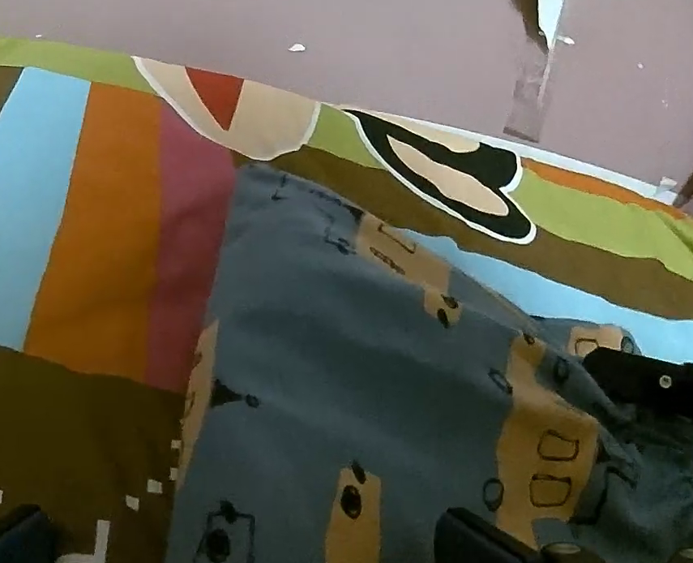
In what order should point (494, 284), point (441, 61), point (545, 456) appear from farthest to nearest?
point (441, 61)
point (494, 284)
point (545, 456)

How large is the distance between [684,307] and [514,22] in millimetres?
275

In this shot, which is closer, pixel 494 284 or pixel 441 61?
pixel 494 284

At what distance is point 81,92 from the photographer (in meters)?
0.30

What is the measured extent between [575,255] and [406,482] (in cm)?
28.0

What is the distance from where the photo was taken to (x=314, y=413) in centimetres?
16.5

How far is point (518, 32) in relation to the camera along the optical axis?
49.8 centimetres

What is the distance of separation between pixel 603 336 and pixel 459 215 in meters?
0.12

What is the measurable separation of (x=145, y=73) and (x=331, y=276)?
0.23m

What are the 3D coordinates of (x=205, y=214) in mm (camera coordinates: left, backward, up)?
(62, -264, 30)

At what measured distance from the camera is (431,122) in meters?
0.53

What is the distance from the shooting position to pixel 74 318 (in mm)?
191

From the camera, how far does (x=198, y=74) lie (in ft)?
1.24

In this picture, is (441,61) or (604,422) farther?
(441,61)

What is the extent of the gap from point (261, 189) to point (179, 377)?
79 mm

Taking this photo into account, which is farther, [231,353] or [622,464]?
[622,464]

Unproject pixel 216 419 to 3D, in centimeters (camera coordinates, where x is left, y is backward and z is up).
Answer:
(3.4, -15.3, -3.6)

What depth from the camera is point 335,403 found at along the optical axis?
0.17 m

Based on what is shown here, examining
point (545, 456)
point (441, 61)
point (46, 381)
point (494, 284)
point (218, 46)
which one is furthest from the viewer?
point (441, 61)

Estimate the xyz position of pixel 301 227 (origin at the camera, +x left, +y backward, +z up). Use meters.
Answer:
(0.015, -0.209, 0.019)

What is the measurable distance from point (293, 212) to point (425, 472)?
0.330 feet

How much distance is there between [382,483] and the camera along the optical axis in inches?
6.34

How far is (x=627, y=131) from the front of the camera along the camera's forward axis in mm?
610
